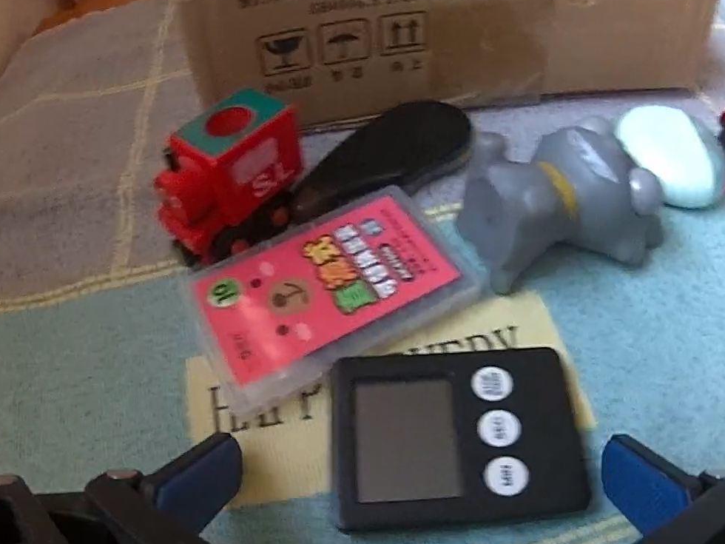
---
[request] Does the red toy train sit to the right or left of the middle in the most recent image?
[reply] left
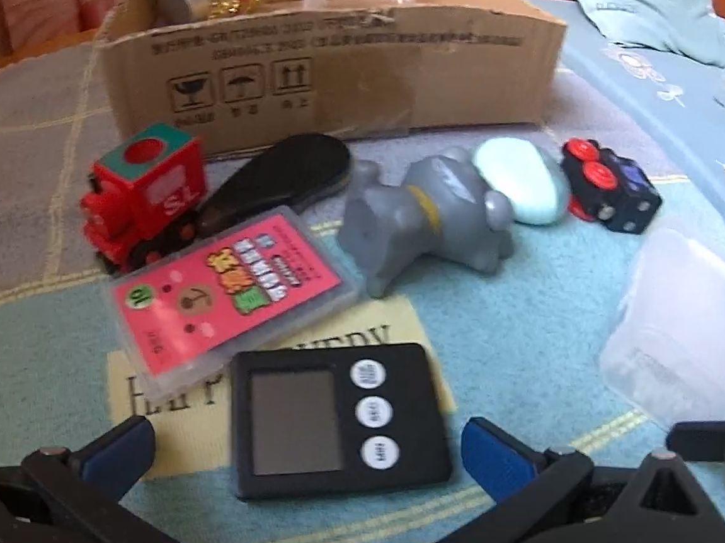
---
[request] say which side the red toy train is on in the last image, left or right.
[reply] left
